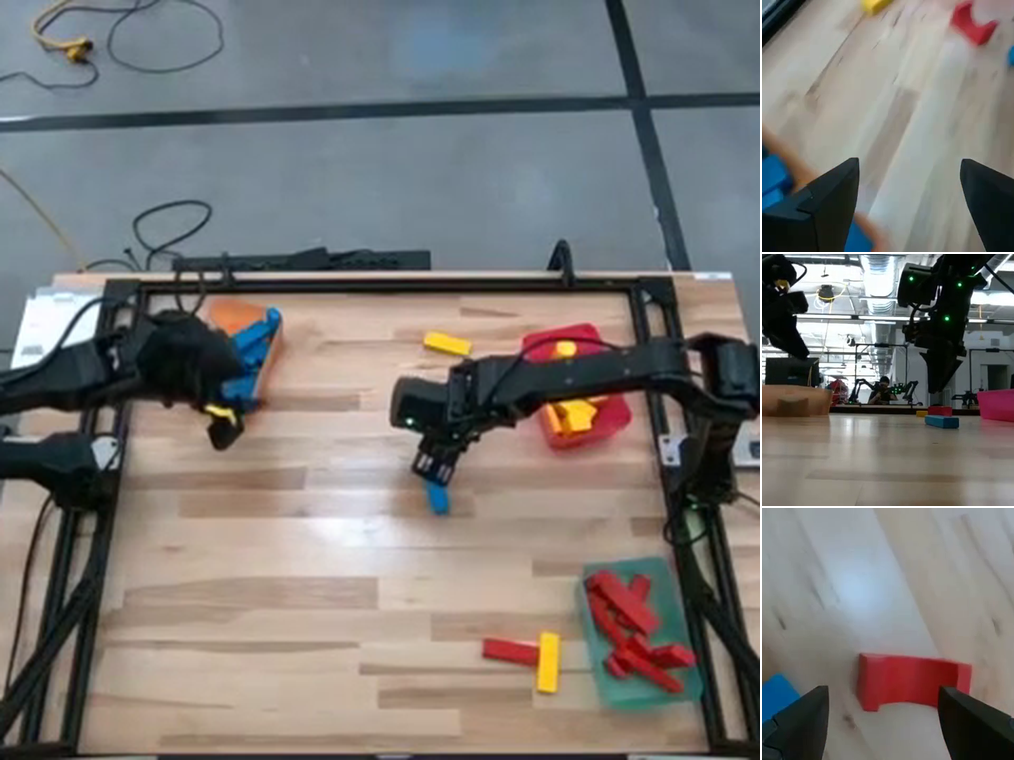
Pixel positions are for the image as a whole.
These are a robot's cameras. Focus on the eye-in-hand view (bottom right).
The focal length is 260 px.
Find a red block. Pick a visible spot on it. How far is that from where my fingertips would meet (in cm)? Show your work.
Where the fingertips would meet: at (882, 697), depth ≈ 10.9 cm
Red block: at (912, 681), depth ≈ 15.9 cm
Ahead = object depth - fingertip depth = 15.9 - 10.9 = 5.0 cm
Right of the fingertips ≈ 2.4 cm
Down from the fingertips ≈ -0.1 cm
Total distance = √(ahead² + right² + down²) = √(5.0² + 2.4² + (-0.1)²) = 5.5 cm
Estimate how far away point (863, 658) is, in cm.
15.3
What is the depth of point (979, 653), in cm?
17.7
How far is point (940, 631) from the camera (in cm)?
17.1
